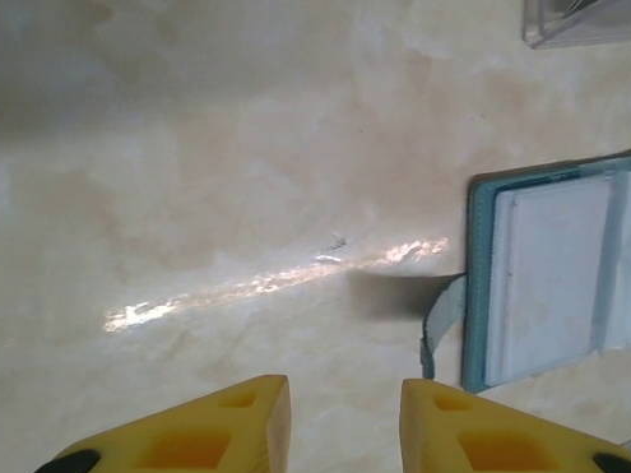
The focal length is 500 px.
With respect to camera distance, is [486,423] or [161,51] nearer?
[486,423]

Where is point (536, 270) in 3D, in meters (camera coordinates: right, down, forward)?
(0.099, 0.015, 0.219)

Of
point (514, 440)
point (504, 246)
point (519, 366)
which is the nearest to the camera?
point (514, 440)

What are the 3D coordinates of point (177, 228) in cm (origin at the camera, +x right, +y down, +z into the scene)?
(-4.5, -0.3, 16.9)

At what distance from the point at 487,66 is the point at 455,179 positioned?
4.5cm

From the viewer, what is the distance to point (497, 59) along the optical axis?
0.620 ft

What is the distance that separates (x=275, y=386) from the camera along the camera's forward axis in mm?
85

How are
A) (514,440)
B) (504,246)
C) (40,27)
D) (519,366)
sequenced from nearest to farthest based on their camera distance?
(514,440)
(40,27)
(504,246)
(519,366)

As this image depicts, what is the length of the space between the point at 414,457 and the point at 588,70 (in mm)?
193

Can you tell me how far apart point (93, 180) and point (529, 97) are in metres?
0.17

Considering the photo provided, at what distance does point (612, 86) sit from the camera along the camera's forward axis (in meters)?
0.21

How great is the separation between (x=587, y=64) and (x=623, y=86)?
0.088ft

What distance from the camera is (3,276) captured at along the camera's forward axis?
15.5 cm

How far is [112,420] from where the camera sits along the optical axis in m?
0.18

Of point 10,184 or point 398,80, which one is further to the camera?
point 398,80

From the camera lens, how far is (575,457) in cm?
6.2

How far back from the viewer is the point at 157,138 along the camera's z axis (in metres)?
0.16

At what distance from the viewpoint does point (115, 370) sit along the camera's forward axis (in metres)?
0.18

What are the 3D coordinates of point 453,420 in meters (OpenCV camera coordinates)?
(0.020, 0.027, 0.073)

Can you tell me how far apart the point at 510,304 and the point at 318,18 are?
146mm

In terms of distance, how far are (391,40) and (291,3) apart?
0.04 metres

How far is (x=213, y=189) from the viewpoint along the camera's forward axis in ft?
0.55
